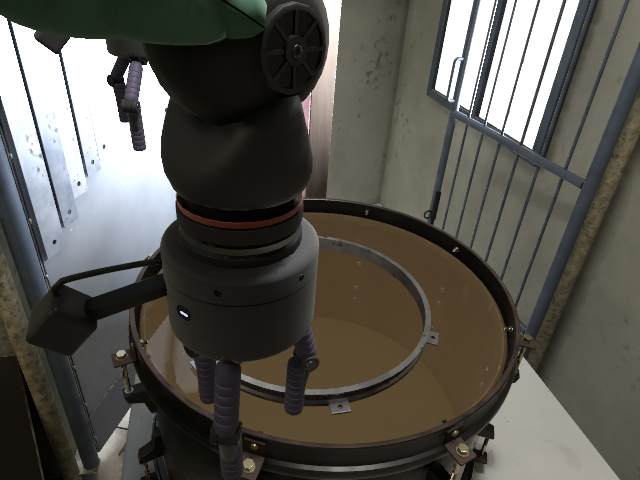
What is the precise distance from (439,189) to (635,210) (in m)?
0.86

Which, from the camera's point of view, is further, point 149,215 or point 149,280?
point 149,215

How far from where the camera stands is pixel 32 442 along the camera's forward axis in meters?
1.27

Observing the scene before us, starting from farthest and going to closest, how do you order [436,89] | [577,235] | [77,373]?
1. [436,89]
2. [577,235]
3. [77,373]

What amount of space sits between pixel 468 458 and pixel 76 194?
1085 mm

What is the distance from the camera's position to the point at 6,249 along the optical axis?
1.14 meters

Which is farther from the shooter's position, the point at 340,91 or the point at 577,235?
the point at 340,91

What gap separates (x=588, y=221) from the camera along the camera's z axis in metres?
1.40

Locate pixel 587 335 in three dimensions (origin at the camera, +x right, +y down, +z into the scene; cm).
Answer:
(85.4, 30.5, 149.6)

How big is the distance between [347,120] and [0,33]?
2190 mm

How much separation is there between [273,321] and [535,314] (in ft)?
5.10

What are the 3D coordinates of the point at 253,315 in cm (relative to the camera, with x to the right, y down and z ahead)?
(-3.2, 3.6, 22.6)

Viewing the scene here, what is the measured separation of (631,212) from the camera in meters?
1.31

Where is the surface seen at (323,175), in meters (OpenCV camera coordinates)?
(0.015, -0.278, 2.016)

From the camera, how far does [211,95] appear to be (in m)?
0.18

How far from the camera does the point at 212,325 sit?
22.8cm

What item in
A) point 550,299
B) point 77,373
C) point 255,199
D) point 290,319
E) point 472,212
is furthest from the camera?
point 472,212

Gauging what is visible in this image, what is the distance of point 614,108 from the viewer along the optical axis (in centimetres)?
122.1

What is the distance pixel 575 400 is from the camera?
61.62 inches

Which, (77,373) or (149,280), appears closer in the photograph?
(149,280)

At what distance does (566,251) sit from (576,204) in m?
0.15

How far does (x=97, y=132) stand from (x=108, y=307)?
3.691 ft

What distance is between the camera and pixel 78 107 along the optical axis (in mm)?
1120
